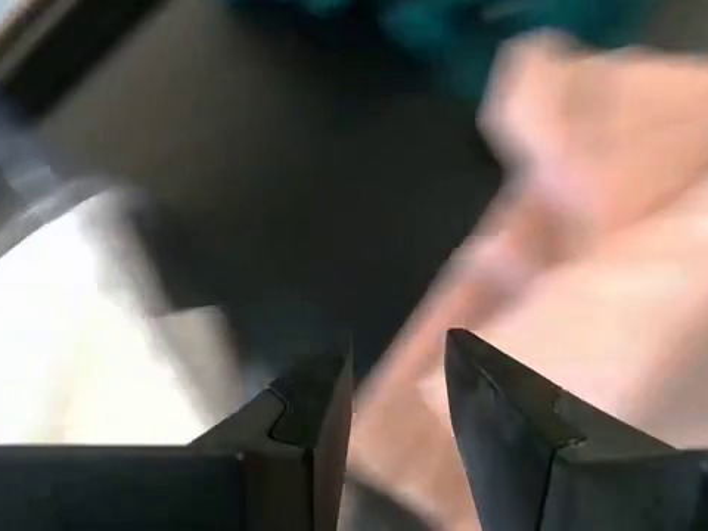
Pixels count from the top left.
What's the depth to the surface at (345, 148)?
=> Roughly 21.1 cm from the viewpoint.
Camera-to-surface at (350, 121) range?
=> I'd say 21.2 cm.
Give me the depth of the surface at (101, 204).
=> Estimated at 22.1 cm.
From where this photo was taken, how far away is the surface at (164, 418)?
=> Depth: 20.4 cm.
